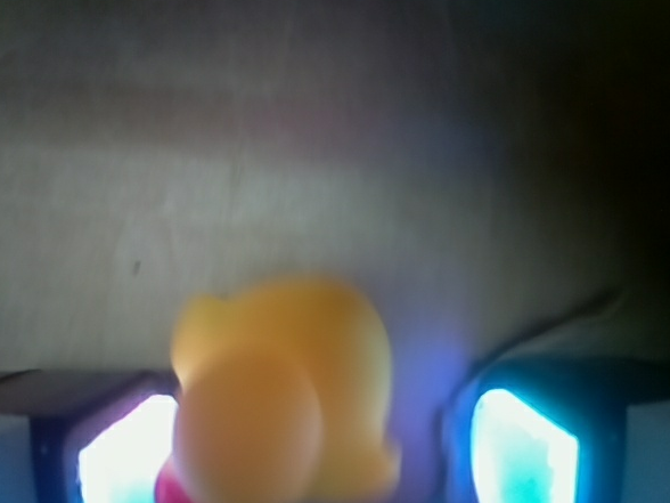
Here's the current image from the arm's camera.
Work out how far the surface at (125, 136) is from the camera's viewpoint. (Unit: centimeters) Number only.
6.5
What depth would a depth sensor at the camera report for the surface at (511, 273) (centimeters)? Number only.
6.7
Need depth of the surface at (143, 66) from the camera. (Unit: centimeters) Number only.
6.6
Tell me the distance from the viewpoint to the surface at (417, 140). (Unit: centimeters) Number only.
6.8
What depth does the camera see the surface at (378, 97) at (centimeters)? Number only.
6.8
